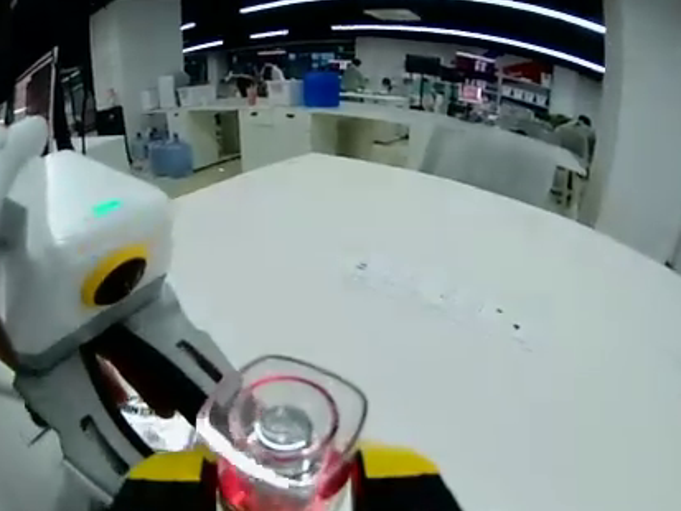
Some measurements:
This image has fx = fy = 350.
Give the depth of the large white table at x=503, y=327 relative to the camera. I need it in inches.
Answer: 15.3 in
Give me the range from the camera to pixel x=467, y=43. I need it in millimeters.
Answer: 4953 mm
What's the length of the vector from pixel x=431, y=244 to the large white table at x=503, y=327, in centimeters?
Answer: 21.0 cm
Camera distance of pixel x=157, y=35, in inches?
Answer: 137.6 in
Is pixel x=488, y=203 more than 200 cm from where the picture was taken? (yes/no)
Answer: no
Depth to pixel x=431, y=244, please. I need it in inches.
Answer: 22.2 in
